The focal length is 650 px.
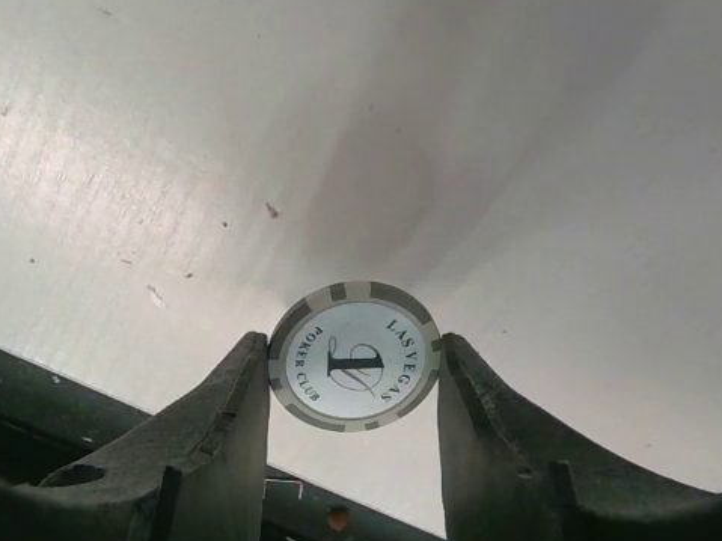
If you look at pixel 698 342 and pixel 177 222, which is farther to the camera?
pixel 698 342

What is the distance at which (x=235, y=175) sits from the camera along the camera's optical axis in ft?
0.508

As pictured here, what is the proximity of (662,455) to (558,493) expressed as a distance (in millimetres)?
158

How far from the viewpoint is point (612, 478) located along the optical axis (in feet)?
0.230

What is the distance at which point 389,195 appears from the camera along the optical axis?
159 millimetres

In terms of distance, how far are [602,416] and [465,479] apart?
108 mm

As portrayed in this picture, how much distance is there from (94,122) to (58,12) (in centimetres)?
2.4

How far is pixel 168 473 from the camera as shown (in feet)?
0.234

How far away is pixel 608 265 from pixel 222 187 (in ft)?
0.333

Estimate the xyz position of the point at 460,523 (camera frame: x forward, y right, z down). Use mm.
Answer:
(104, 16, 41)

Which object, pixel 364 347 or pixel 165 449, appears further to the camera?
pixel 364 347

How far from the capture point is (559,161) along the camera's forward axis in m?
0.159

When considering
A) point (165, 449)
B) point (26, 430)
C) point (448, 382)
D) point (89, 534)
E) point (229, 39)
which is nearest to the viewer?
point (89, 534)

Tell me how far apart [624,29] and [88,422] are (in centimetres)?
18.3

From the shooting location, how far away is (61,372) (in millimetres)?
172

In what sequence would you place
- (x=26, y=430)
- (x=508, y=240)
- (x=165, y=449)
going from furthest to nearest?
(x=26, y=430) → (x=508, y=240) → (x=165, y=449)

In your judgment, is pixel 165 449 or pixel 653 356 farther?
pixel 653 356

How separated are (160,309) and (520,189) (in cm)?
9.6

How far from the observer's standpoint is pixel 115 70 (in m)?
0.144

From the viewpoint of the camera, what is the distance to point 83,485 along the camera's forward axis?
6.8 centimetres

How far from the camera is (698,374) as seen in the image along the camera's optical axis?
0.614ft

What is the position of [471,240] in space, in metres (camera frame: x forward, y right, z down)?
(0.166, 0.028, -0.008)

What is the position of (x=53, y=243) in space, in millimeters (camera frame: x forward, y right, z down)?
(159, -75, -7)
